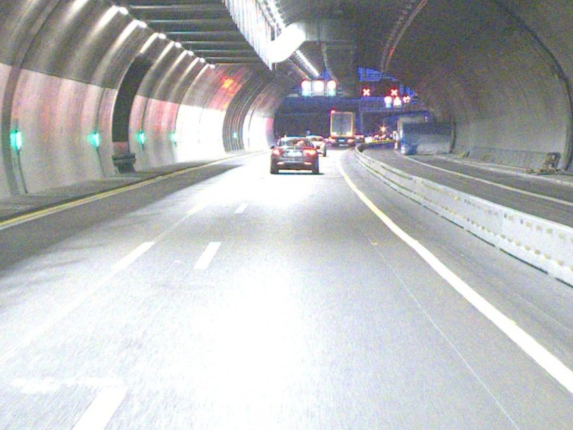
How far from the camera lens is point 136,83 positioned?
7754 cm

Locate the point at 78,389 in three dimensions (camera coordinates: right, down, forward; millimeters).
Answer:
(-1233, 1029, 13347)

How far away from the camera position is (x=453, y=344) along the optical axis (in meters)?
16.3

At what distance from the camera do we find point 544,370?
48.2 feet

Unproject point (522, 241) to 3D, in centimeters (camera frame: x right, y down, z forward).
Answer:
(304, 34, 2881)

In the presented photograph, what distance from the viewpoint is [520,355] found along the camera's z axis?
15.7 metres

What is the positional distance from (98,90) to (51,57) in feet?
41.4

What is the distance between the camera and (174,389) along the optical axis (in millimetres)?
13372

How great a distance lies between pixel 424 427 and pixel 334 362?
3.42 meters

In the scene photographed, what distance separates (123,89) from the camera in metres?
73.7

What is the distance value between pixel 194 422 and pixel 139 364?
3036mm

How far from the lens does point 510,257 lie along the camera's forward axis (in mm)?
27854

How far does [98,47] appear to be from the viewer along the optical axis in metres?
61.5

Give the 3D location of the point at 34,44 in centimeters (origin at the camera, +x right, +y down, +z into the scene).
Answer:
(-560, -375, 4969)

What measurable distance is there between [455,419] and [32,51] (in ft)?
126

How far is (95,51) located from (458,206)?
71.3 ft

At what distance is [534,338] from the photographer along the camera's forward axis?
16955mm
